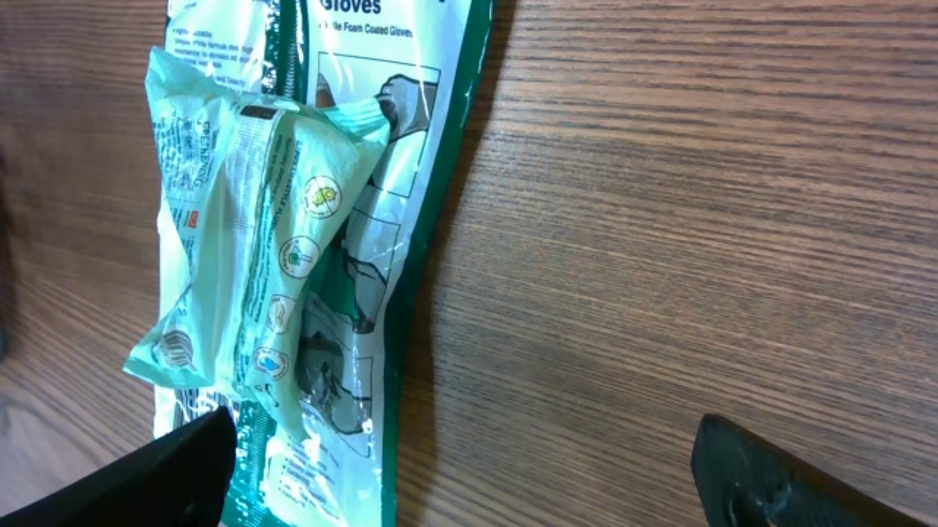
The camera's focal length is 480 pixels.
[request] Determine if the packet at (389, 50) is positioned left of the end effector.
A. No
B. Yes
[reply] B
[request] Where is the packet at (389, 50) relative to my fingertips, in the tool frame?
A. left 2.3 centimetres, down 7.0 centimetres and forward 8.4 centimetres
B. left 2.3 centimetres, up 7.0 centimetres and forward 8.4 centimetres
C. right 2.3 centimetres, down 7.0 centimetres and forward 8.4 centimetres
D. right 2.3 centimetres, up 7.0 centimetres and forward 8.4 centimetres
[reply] B
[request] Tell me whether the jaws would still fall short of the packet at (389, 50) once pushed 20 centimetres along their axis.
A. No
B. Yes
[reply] A
